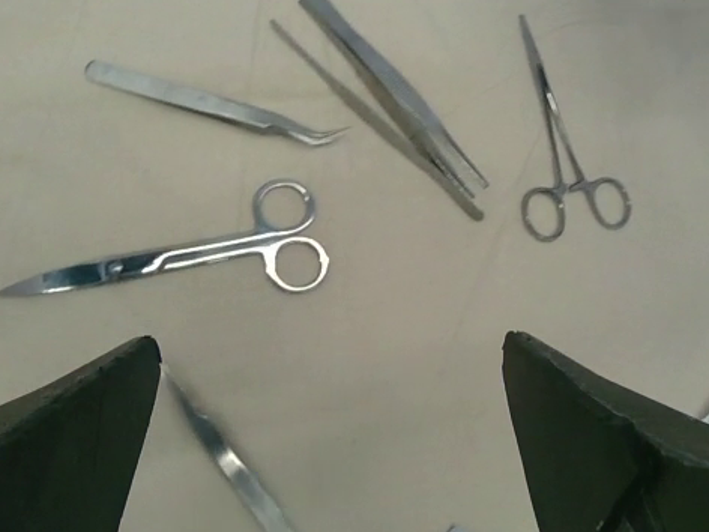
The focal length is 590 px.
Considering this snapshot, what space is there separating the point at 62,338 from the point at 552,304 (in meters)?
0.224

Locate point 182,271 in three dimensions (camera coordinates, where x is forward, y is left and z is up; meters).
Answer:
(0.253, 0.074, -0.002)

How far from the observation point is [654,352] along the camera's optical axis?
11.90 inches

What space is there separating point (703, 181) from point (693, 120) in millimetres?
37

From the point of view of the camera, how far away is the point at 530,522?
0.271m

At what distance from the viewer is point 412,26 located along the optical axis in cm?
29.9

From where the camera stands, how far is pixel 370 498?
0.255m

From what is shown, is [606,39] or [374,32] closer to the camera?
[374,32]

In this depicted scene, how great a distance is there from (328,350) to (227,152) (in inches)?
3.95

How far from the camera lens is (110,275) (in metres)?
0.245

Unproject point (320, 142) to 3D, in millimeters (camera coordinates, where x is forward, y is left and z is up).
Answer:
(277, 16, 59)

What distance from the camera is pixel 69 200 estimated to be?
0.808ft

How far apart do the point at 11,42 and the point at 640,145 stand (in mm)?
319

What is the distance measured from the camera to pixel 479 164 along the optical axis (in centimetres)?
29.6

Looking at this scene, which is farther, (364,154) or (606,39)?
(606,39)

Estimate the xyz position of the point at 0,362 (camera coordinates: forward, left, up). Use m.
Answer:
(0.231, 0.139, -0.038)

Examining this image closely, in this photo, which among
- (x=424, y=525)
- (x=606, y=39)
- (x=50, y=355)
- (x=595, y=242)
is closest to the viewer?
(x=50, y=355)

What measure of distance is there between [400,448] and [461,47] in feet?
0.669

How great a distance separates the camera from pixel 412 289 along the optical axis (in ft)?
0.906

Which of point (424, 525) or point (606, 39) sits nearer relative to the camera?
point (424, 525)

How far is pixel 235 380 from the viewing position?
25.1 centimetres

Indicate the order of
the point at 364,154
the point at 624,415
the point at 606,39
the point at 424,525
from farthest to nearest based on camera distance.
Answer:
the point at 606,39
the point at 364,154
the point at 424,525
the point at 624,415

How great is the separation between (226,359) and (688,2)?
344 millimetres
